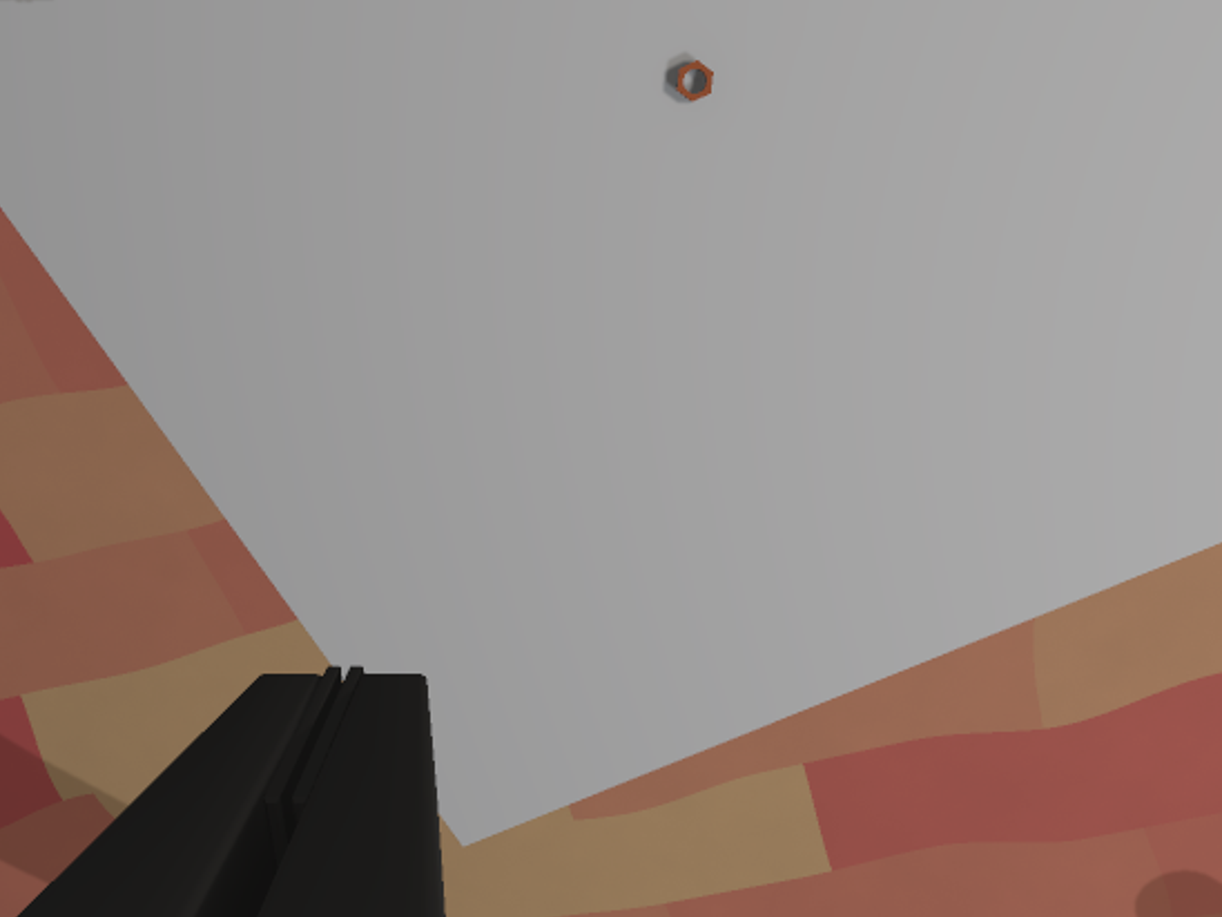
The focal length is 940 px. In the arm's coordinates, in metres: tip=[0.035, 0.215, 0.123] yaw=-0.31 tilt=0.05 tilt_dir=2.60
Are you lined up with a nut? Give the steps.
Nut: pixel (708, 79)
Spot straight below the gripper: (551, 320)
Offset right in the picture ≈ 0.047 m
Offset up in the picture ≈ 0.071 m
Picture right, in the arm's axes = (cos(yaw), sin(yaw)) = (cos(-0.31), sin(-0.31)) = (0.952, -0.305)
Picture up, in the arm's axes = (-sin(yaw), cos(yaw)) = (0.305, 0.952)
Move = offset right × picture right + offset up × picture up = 0.047 × (0.952, -0.305) + 0.071 × (0.305, 0.952) = (0.066, 0.053) m
Goal = tip + move = (0.035, 0.215) + (0.066, 0.053) = (0.101, 0.268) m
Length of the move = √(0.066² + 0.053²) = 0.085 m
Lined up (within 0.02 m)? 0.085 ≥ 0.02, so no
